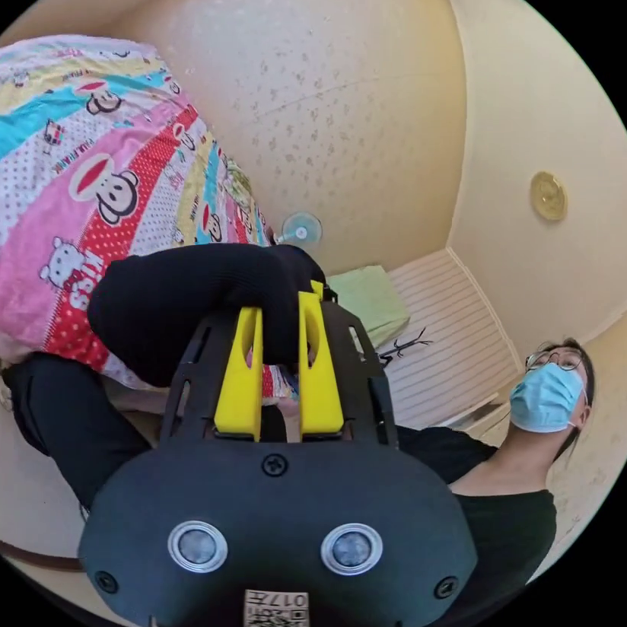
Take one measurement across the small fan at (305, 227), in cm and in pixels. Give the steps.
Physical size ≈ 33.3 cm
Opposite edges: (282, 227), (321, 227)
Size in the image = 321 − 282 = 39 px
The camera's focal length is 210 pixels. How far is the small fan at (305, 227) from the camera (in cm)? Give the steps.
Depth = focal length × physical size / size in the image = 210 × 33.3 / 39 = 179.3 cm
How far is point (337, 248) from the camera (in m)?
2.34
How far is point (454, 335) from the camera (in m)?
2.16
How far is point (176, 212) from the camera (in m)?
0.57
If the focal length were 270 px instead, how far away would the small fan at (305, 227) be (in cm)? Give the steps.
Depth = focal length × physical size / size in the image = 270 × 33.3 / 39 = 230.5 cm
